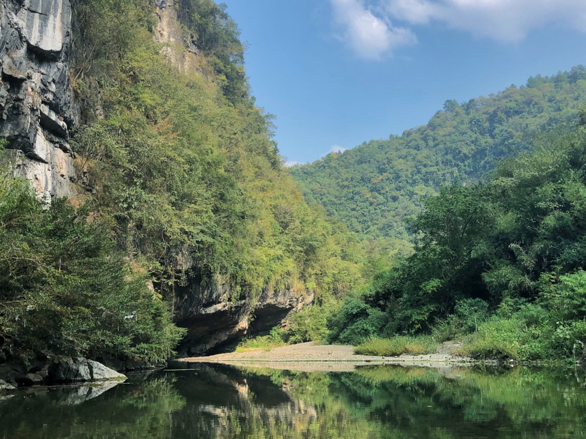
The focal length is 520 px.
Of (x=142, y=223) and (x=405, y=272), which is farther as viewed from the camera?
(x=405, y=272)

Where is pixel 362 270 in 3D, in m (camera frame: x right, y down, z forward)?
(7.14, 5.21, 52.81)

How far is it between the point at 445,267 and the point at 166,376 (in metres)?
18.2

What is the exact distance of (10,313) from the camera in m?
10.7

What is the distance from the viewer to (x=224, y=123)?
36154 millimetres

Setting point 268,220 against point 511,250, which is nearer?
point 511,250

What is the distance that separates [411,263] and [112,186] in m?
18.7

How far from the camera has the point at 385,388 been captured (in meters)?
11.3

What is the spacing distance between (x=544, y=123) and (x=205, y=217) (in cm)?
6700

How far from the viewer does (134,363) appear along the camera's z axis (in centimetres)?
2068

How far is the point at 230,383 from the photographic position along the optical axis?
1385 cm

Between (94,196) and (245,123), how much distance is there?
1029 inches

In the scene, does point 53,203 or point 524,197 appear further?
point 524,197

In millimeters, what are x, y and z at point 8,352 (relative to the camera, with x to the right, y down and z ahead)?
(-7527, 3522, 13634)

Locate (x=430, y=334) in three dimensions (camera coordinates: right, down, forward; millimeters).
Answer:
(7405, 6226, 27584)

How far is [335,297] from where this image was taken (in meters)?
46.9

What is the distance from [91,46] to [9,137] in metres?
7.08

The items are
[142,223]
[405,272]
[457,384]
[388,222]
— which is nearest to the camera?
[457,384]

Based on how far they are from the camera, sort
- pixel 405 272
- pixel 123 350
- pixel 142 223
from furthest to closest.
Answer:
1. pixel 405 272
2. pixel 142 223
3. pixel 123 350

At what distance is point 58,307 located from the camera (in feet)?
35.9

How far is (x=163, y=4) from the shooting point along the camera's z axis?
41.4 metres

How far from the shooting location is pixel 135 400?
31.8 ft

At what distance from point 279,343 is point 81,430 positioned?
109ft
